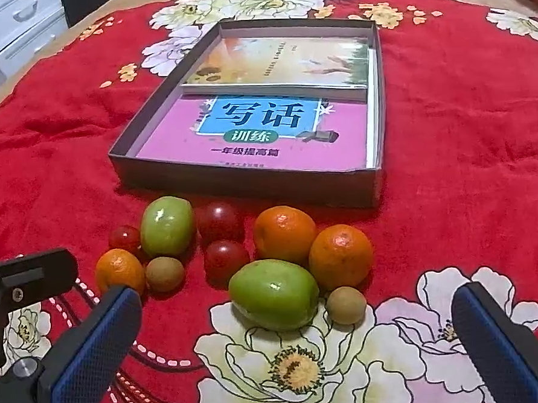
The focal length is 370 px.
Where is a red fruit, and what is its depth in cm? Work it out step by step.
Position in the image: (226, 256)
Edge pixels: (206, 277), (238, 242)
Size in the image = √((238 − 206)² + (277 − 242)²) = 47 px
Physical size ≈ 3.3 cm
Depth = focal length × physical size ÷ size in the image = 370 × 3.3 ÷ 47 = 26.0 cm
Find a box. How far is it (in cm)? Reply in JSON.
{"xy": [357, 188], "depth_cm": 26.3}
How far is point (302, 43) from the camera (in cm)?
46.3
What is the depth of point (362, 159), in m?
0.308
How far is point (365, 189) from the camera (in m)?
0.263
